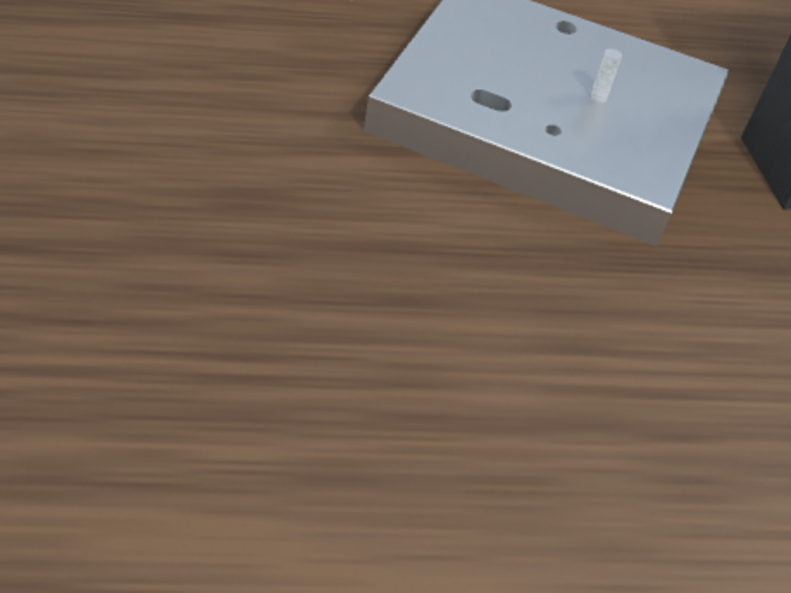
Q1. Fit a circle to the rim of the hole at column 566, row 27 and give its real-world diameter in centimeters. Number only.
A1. 1.0

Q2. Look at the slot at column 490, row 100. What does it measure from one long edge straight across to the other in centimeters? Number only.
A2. 1.0

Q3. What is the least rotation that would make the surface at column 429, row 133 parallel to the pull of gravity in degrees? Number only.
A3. 0

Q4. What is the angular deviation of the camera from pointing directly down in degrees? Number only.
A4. 41

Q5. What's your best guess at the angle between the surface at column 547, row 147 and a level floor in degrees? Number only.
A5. 0

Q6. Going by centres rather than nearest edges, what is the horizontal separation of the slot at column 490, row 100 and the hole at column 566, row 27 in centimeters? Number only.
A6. 6.7

